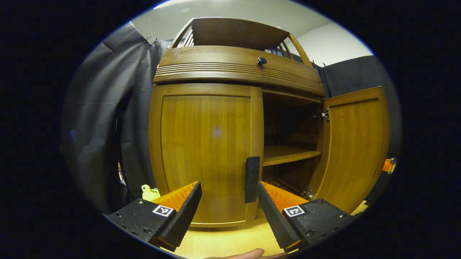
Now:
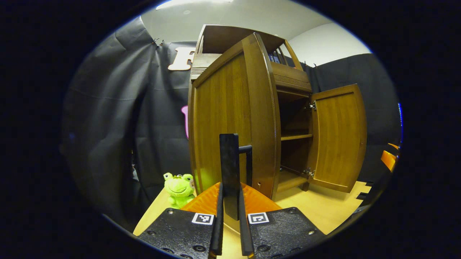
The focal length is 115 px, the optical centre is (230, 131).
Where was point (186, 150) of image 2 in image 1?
hidden
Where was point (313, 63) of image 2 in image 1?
[322, 63]
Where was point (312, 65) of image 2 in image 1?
[321, 65]
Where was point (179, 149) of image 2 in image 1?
hidden
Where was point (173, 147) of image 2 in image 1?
hidden
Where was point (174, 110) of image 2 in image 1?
hidden
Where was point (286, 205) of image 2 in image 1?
hidden
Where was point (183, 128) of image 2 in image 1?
hidden
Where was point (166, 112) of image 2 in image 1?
hidden
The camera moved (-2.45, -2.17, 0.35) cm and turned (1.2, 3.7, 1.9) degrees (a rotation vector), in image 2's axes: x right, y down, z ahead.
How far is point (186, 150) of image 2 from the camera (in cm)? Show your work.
Same point in image 1: hidden, so can't triangulate
Depth by eye ≈ 55.2 cm
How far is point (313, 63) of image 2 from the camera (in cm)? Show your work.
Same point in image 1: (322, 63)
Lens distortion: too large to triangulate
Depth by eye ≈ 77.5 cm
